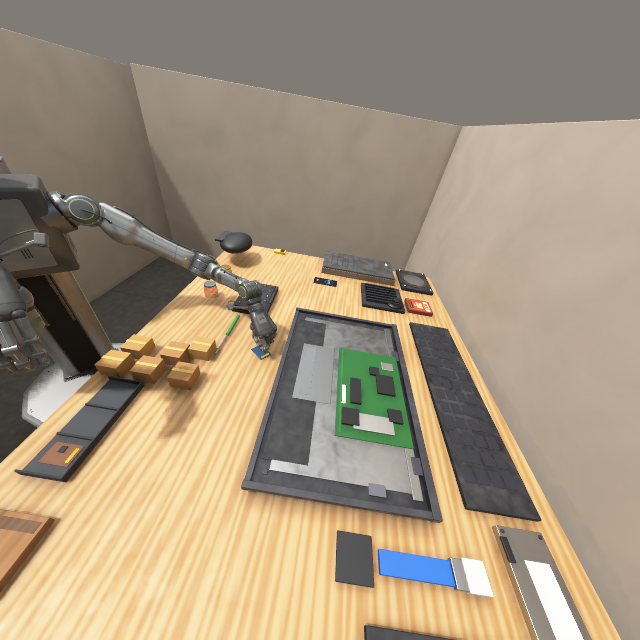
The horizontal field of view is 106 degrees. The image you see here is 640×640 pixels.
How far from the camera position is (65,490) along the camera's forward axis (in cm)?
60.5

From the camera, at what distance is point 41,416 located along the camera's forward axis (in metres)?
1.16

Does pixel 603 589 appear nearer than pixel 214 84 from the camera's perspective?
Yes

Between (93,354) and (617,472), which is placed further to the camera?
(93,354)

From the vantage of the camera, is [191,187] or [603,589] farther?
[191,187]

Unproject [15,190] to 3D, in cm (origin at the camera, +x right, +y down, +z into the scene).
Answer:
(-92.9, -39.5, 73.4)

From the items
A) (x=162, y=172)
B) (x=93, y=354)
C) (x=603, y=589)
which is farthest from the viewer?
(x=162, y=172)

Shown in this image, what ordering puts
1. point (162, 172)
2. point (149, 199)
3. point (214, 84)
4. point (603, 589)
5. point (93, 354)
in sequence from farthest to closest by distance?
point (149, 199) → point (162, 172) → point (214, 84) → point (93, 354) → point (603, 589)

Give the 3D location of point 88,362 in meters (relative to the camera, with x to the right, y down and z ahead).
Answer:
(-1.290, 0.237, 1.340)

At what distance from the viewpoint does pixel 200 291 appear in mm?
1325

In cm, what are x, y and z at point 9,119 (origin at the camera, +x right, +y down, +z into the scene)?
(-188.2, -121.5, 145.8)

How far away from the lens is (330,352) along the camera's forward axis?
1054 mm

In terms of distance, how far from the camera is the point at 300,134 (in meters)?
2.08

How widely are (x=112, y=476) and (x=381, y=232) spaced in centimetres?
258.8

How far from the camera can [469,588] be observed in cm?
55.9

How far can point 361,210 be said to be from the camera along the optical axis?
2.40 meters

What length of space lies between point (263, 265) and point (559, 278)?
1.51 metres

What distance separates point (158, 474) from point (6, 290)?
54.1 centimetres

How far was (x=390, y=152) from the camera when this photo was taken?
2089 millimetres

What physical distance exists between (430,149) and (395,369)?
204.8cm

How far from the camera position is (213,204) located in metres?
2.51

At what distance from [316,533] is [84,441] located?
696 mm

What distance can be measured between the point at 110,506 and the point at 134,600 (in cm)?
20.7
